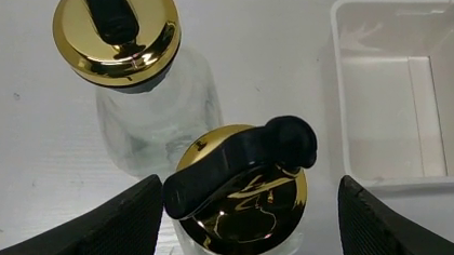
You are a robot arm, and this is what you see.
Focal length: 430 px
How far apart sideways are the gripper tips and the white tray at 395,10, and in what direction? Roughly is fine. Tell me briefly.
Best guess: 4 inches to the right.
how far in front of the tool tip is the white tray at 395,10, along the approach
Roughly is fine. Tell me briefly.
8 inches ahead.
